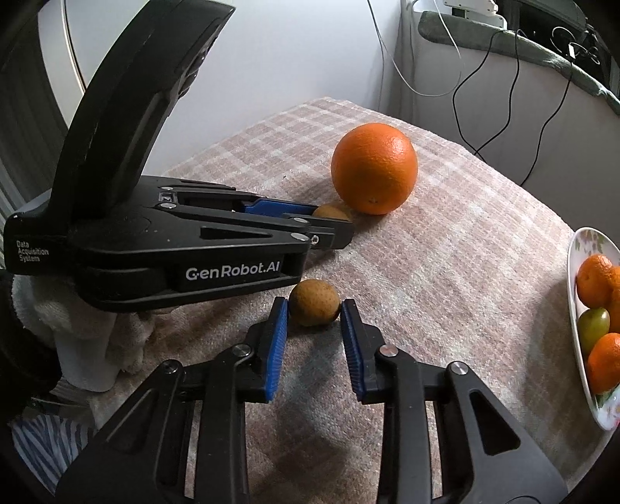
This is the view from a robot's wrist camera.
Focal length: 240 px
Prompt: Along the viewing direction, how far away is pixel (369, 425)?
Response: I'd estimate 8.9 cm.

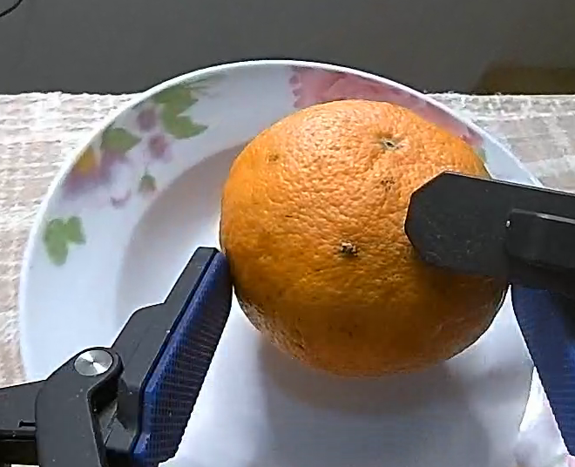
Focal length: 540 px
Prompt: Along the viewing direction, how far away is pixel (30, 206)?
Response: I'd estimate 17.0 cm.

